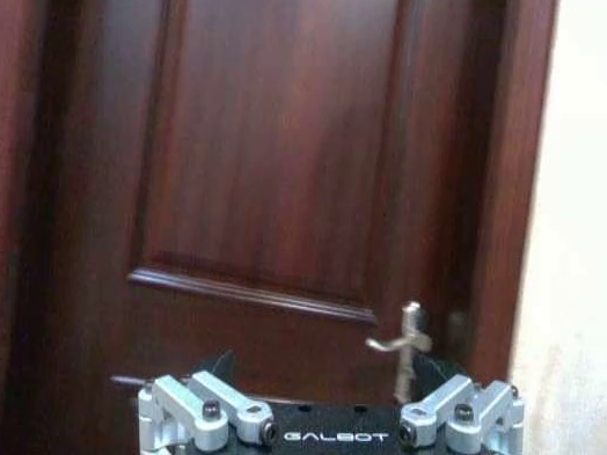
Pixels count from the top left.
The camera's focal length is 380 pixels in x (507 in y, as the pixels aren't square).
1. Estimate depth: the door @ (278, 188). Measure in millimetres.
675
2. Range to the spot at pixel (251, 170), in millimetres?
666
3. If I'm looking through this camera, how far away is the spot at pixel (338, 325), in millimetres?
688
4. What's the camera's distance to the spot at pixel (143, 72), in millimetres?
630
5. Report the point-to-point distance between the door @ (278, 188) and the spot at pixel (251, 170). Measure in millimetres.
51
